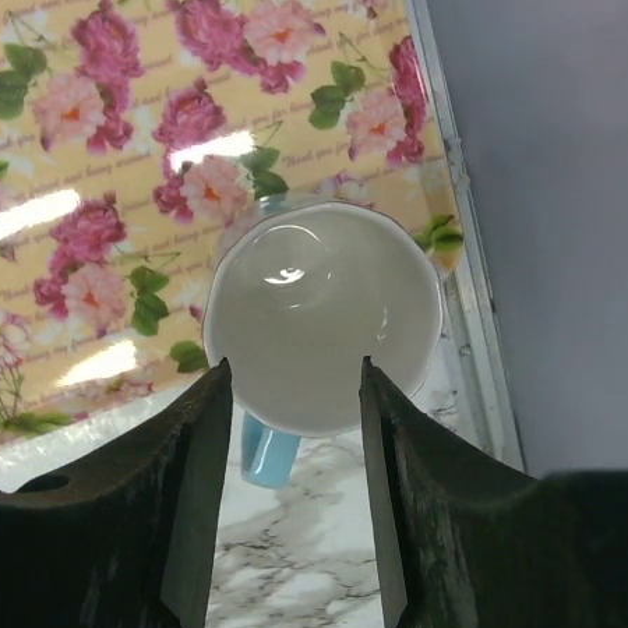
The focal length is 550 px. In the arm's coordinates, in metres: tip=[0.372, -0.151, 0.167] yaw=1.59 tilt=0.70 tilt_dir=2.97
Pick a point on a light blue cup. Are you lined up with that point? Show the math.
Light blue cup: at (300, 323)
Where the gripper would land if lowered vertically: (273, 317)
Error right in the picture ≈ 0.012 m
Error up in the picture ≈ -0.004 m
Picture right, in the arm's axes = (cos(yaw), sin(yaw)) = (cos(1.59), sin(1.59)) = (-0.019, 1.000)
Picture up, in the arm's axes = (-sin(yaw), cos(yaw)) = (-1.000, -0.019)
Move = error right × picture right + error up × picture up = 0.012 × (-0.019, 1.000) + (-0.004) × (-1.000, -0.019) = (0.004, 0.012) m
Target = tip + move = (0.372, -0.151) + (0.004, 0.012) = (0.376, -0.139) m
Distance to move = √(0.004² + 0.012²) = 0.013 m
Lined up (within 0.02 m)? 0.013 < 0.02, so yes
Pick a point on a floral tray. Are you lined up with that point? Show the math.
Floral tray: at (77, 123)
Where the gripper would land if lowered vertically: (273, 317)
Error right in the picture ≈ -0.085 m
Error up in the picture ≈ 0.085 m
Picture right, in the arm's axes = (cos(yaw), sin(yaw)) = (cos(1.59), sin(1.59)) = (-0.019, 1.000)
Picture up, in the arm's axes = (-sin(yaw), cos(yaw)) = (-1.000, -0.019)
Move = error right × picture right + error up × picture up = -0.085 × (-0.019, 1.000) + 0.085 × (-1.000, -0.019) = (-0.083, -0.087) m
Target = tip + move = (0.372, -0.151) + (-0.083, -0.087) = (0.289, -0.238) m
Distance to move = √((-0.083)² + (-0.087)²) = 0.120 m
Lined up (within 0.02 m)? 0.120 ≥ 0.02, so no
